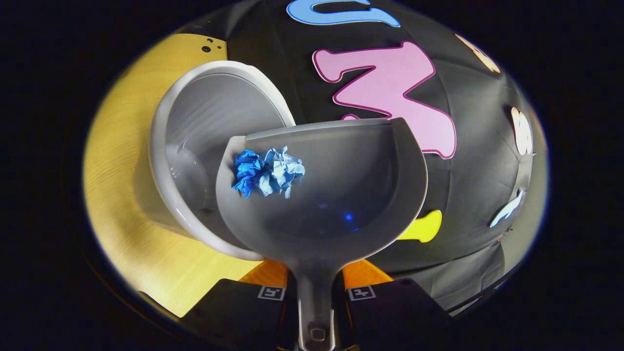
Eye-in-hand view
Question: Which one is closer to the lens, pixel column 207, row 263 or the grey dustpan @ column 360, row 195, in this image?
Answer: the grey dustpan @ column 360, row 195

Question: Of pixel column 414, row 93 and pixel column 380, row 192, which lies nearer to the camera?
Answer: pixel column 380, row 192

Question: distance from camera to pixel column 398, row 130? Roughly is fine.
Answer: 15 centimetres

